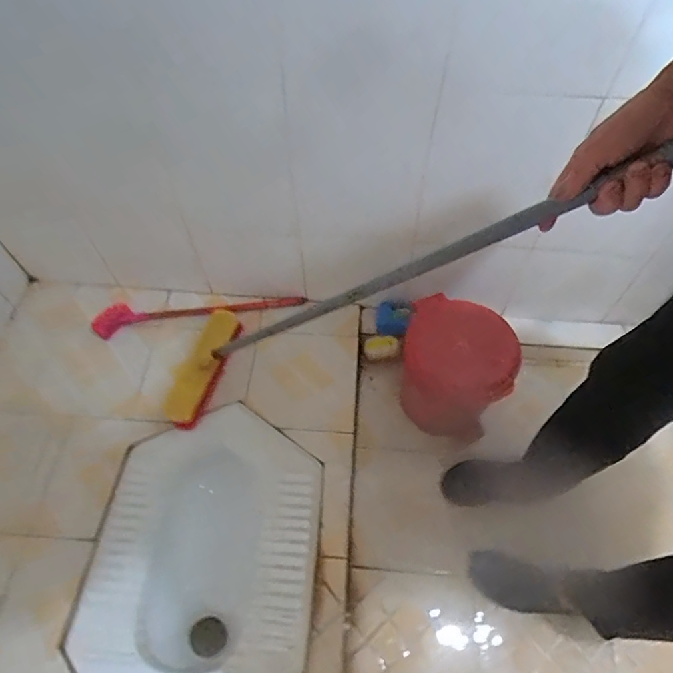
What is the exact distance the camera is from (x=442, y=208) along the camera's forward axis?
1.039 metres

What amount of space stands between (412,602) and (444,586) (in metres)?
0.075

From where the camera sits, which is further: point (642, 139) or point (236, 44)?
point (236, 44)

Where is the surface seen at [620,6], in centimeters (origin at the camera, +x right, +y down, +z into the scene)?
(37.1, -43.2, 62.0)

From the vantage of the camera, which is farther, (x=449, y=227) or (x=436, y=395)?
(x=449, y=227)

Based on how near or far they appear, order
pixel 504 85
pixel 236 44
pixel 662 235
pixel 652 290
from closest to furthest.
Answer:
1. pixel 236 44
2. pixel 504 85
3. pixel 662 235
4. pixel 652 290

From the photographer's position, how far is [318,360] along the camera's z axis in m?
1.112

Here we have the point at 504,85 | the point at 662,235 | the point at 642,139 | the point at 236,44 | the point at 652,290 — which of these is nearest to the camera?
the point at 642,139

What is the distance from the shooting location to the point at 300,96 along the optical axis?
734 mm

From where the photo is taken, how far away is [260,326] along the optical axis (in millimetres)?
1181

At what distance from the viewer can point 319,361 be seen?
1.113 metres

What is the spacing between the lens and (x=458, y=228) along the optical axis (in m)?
1.080

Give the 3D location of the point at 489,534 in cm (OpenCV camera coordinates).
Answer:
(33.4, 43.2, 103.4)

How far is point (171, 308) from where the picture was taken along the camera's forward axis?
1.241 meters

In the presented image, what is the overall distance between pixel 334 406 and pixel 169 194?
57.0 centimetres

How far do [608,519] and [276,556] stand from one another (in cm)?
71.9

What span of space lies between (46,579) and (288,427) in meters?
0.558

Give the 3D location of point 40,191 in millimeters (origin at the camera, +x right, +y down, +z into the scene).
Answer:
(-613, -300, 980)

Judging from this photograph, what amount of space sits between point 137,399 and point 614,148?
3.504 feet

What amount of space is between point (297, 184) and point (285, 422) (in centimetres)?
51.1

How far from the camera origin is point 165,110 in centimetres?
61.8

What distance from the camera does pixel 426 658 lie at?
0.926 metres

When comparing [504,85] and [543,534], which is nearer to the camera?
[504,85]
